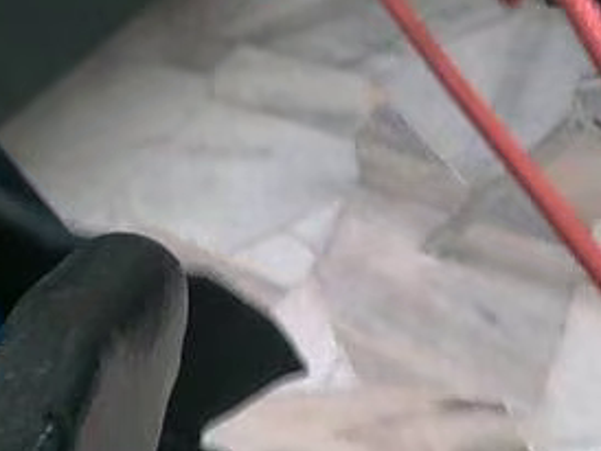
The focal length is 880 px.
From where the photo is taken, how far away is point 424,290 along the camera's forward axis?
1.020 metres

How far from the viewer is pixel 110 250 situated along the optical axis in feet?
0.314

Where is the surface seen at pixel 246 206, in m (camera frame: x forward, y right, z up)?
(1.164, -0.070, 0.023)

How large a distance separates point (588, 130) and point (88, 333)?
0.785 metres

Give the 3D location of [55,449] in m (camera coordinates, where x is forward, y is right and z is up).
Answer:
(0.063, -0.018, -0.016)

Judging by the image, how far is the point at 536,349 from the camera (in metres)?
0.940

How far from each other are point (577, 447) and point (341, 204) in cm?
43.7

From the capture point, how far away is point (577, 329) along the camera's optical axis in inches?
37.31

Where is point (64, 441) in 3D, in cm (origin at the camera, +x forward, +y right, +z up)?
(6.5, -1.7, -1.6)

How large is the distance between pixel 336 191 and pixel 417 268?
0.571 ft

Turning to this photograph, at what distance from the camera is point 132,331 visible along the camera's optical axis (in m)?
0.083

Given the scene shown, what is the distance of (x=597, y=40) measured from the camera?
0.197 m

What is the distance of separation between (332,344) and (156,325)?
90.8 cm

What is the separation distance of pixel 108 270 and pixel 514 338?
911mm

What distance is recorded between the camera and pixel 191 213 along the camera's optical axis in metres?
1.171

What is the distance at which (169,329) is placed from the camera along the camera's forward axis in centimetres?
10.0

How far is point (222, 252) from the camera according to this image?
1.112m
